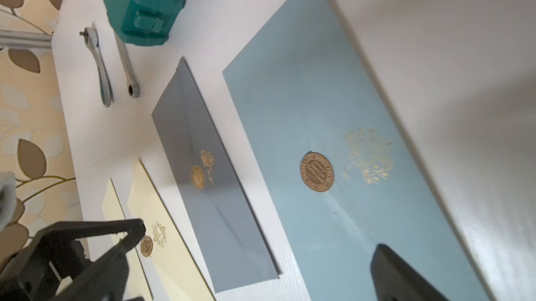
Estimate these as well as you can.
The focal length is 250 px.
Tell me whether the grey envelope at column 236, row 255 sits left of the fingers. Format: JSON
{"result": true}
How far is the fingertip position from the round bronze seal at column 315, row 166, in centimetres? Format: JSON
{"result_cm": 9.6}
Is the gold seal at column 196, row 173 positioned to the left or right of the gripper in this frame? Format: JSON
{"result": "left"}
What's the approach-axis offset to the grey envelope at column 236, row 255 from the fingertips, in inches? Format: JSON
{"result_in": 4.0}
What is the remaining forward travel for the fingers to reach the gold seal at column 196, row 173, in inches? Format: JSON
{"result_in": 6.4}
